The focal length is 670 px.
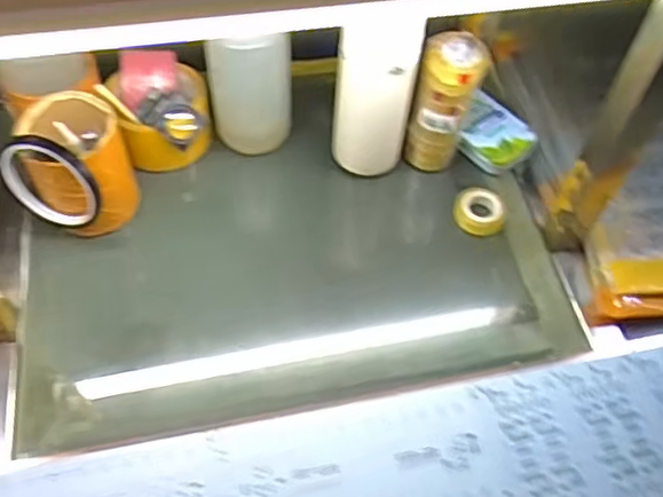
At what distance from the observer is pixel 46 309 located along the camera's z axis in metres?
0.56

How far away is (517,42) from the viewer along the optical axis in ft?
2.39

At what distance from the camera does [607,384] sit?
0.54 meters

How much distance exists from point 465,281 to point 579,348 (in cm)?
11.0

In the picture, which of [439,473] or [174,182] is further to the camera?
[174,182]

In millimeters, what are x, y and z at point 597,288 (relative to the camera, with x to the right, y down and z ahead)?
(230, 34, 589)

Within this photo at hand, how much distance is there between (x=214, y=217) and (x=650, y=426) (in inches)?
17.85

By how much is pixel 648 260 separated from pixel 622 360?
3.88 inches

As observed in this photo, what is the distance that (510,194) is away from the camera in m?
0.64

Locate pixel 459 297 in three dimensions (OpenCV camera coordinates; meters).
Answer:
(0.112, 0.042, 0.589)

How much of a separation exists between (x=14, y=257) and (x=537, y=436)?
46.5 centimetres

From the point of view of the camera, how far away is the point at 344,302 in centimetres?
58.9

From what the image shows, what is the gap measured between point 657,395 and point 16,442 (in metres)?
0.49

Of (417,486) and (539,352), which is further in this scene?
(539,352)

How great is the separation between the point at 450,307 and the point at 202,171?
11.86 inches

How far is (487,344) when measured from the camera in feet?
1.86

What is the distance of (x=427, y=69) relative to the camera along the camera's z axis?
571 mm

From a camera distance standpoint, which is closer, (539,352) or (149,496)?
(149,496)

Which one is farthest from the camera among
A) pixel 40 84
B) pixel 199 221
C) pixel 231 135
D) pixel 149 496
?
pixel 199 221

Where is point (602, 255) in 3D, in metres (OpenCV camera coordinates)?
(0.240, 0.007, 0.601)

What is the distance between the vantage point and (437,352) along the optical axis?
1.847ft

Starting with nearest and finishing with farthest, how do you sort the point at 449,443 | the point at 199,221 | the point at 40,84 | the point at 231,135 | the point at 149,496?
1. the point at 149,496
2. the point at 449,443
3. the point at 40,84
4. the point at 231,135
5. the point at 199,221

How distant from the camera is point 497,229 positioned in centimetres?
62.1
